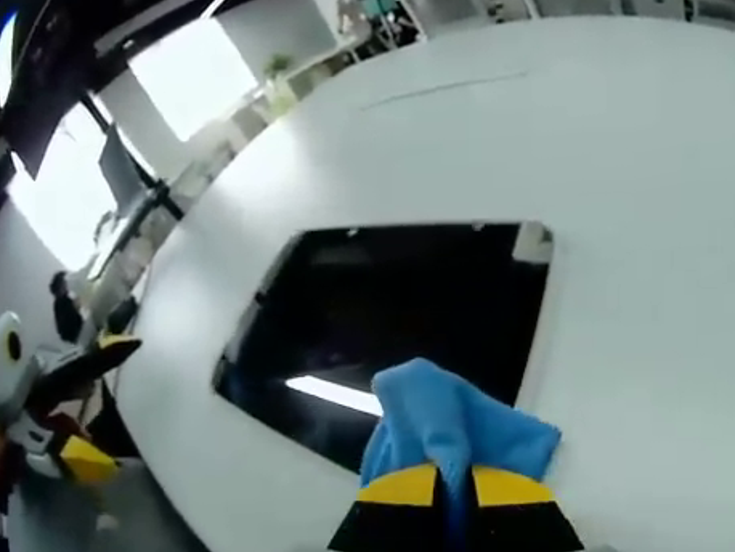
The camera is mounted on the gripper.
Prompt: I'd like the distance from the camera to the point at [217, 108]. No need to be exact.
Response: ~420 centimeters

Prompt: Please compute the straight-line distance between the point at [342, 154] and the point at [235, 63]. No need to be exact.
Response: ~533 centimeters

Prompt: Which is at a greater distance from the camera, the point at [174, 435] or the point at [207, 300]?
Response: the point at [207, 300]

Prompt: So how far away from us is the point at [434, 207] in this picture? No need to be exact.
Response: ~24 centimeters

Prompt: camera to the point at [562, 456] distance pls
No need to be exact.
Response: ~10 centimeters

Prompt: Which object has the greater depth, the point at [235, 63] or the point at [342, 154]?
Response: the point at [235, 63]

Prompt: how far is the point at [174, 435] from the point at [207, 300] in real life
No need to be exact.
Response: ~15 centimeters

